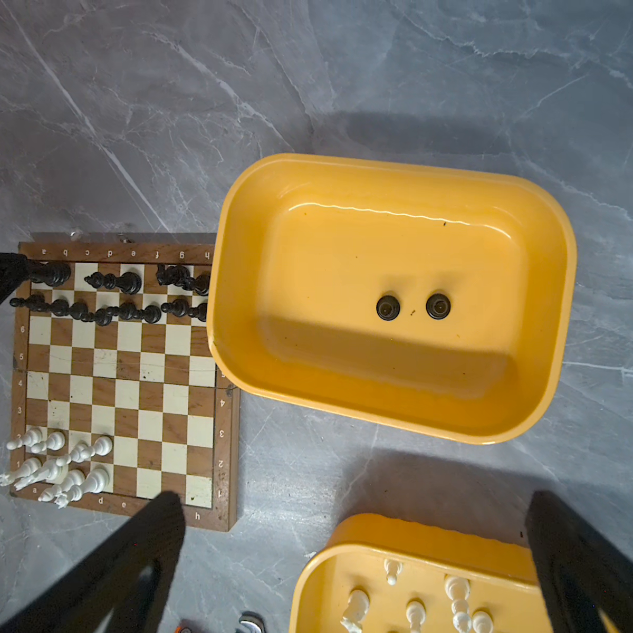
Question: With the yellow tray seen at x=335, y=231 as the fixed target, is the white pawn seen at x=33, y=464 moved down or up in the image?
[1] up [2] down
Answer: 1

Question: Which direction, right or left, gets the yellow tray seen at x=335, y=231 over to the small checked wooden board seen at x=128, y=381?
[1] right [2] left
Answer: 2

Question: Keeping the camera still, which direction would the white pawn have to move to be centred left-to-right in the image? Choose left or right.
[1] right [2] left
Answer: 1

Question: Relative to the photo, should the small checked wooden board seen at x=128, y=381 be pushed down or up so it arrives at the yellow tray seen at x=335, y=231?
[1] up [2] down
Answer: 1

